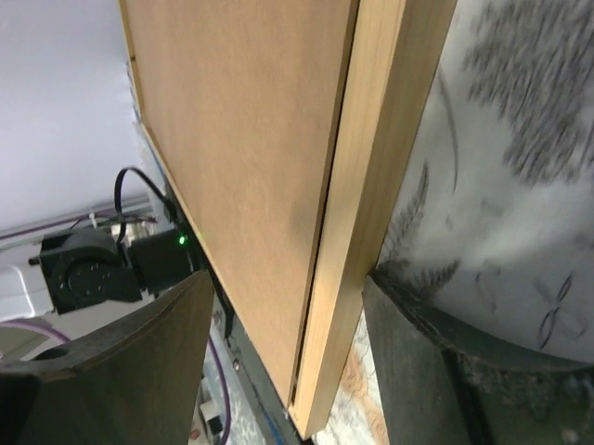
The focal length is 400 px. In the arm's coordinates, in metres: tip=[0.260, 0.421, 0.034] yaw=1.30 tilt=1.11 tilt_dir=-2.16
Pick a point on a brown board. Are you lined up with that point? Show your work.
Brown board: at (240, 60)
Where the gripper would land if lowered vertically: (318, 265)
Error right in the image ≈ -0.073 m
Error up in the image ≈ 0.062 m
Image right, in the arm's axes = (cos(yaw), sin(yaw)) = (cos(1.30), sin(1.30)) = (0.267, 0.964)
Image up, in the arm's axes = (-sin(yaw), cos(yaw)) = (-0.964, 0.267)
Move = error right × image right + error up × image up = -0.073 × (0.267, 0.964) + 0.062 × (-0.964, 0.267) = (-0.079, -0.054) m
Target = tip + move = (0.260, 0.421) + (-0.079, -0.054) = (0.181, 0.367) m
Length of the move = √((-0.079)² + (-0.054)²) = 0.096 m
Lined up (within 0.02 m)? 0.096 ≥ 0.02, so no
